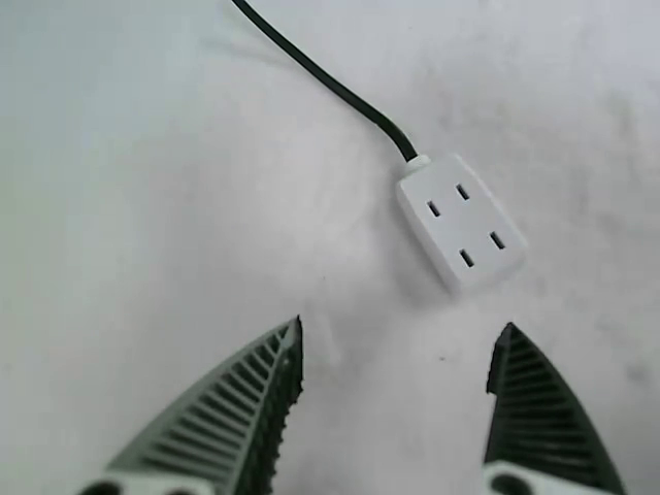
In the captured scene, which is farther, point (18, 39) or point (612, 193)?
point (18, 39)

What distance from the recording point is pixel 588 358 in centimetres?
16.1

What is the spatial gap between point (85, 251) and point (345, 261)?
128mm

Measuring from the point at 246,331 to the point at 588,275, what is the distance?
0.13m

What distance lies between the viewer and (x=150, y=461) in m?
0.08

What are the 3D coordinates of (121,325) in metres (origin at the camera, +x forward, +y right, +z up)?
(0.205, -0.092, -0.034)

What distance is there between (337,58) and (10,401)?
0.22 m

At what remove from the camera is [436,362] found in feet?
0.56

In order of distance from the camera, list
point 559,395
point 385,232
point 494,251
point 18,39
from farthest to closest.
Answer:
1. point 18,39
2. point 385,232
3. point 494,251
4. point 559,395

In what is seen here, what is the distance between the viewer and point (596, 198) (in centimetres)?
17.8

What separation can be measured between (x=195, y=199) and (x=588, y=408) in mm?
180

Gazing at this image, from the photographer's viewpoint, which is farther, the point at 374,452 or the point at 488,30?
the point at 488,30

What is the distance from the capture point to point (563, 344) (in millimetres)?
164

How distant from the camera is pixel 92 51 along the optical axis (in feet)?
0.89

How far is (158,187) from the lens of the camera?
226mm

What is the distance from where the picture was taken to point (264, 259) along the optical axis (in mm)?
200

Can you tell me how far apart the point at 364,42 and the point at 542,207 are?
117mm

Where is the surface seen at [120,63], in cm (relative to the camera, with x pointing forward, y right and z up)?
(26.2, -11.8, 10.3)

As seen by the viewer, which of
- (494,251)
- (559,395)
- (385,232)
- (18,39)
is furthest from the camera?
(18,39)

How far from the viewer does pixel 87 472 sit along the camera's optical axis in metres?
0.19

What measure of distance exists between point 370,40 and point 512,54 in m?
0.07

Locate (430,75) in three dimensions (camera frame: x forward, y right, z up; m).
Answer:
(0.213, 0.045, 0.079)

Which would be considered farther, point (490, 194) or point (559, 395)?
point (490, 194)
